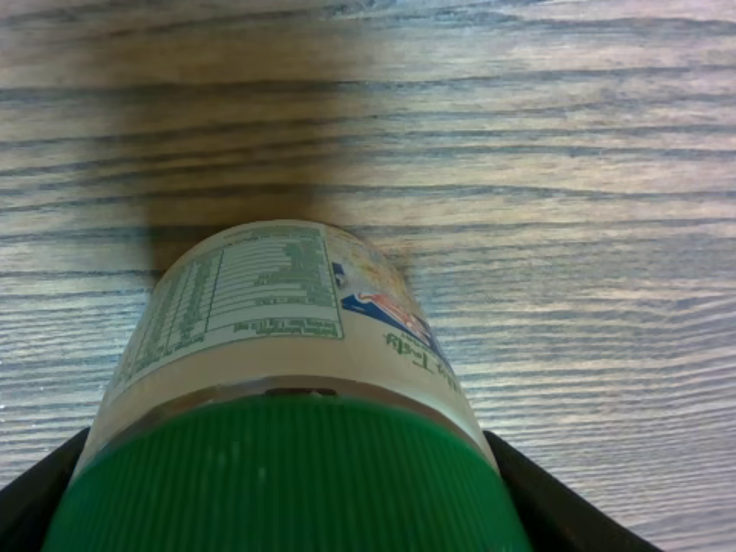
You point straight at the jar @ (276,331) after moving 0.3 cm left and 3.4 cm up.
The camera's distance to the jar @ (276,331) comes out to 7.0 cm.
